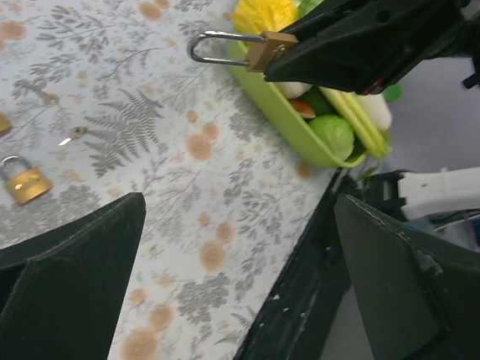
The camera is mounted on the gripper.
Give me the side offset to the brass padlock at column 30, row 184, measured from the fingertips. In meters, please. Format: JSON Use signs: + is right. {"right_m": -0.244}
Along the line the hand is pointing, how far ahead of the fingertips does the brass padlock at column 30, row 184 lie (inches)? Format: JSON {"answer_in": 5.4}
